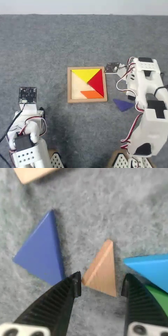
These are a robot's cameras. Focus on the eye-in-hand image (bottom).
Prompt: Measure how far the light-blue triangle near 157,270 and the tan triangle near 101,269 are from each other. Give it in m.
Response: Close to 0.035 metres.

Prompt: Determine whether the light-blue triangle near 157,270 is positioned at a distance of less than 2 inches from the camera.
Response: no

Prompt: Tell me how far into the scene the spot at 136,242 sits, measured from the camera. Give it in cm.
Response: Looks like 10.2 centimetres.

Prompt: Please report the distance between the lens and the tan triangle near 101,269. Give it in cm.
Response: That's 10.6 centimetres.

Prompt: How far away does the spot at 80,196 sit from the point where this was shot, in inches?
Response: The spot at 80,196 sits about 3.7 inches away.

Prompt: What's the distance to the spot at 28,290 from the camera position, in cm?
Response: Depth: 14.0 centimetres.

